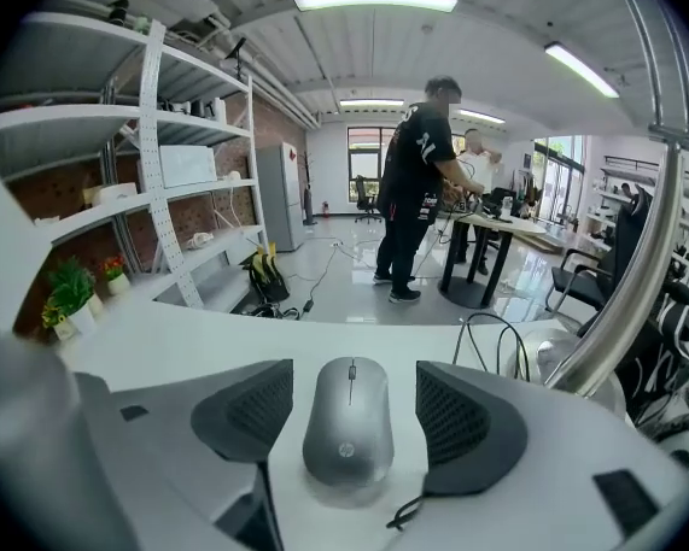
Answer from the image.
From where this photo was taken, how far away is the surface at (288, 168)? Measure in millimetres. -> Approximately 2276 millimetres.
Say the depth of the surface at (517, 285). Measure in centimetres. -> Close to 163.9 centimetres.
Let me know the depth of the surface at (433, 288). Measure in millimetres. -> Close to 1756 millimetres.
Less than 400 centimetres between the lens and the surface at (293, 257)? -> Yes.
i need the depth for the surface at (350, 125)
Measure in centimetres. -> It's 422.2 centimetres away.
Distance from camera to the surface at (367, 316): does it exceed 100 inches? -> No.
